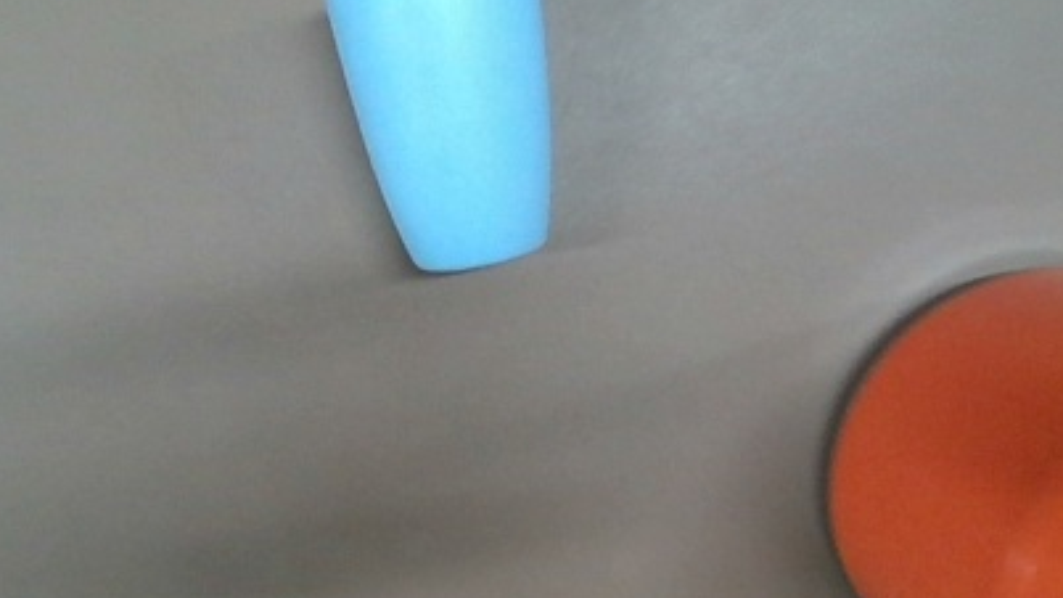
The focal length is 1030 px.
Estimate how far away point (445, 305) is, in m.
0.429
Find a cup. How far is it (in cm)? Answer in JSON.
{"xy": [437, 33], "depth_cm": 34.0}
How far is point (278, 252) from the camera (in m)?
0.423
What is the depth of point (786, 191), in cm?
41.9
